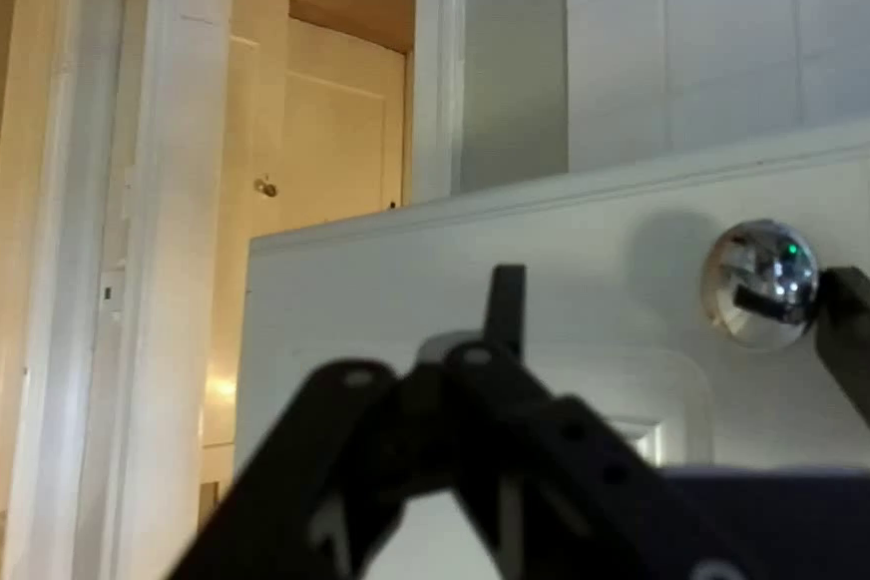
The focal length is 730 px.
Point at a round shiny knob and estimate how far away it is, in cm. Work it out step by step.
Position in the image: (759, 287)
Opposite edges: (748, 346), (772, 220)
Size in pixels = √((772 − 748)² + (346 − 220)²) = 128 px
Real size ≈ 3.0 cm
Depth = focal length × real size / size in pixels = 730 × 3.0 / 128 = 17.1 cm
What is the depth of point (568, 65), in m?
0.678
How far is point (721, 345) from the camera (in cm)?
18.5
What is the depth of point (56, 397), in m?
1.534
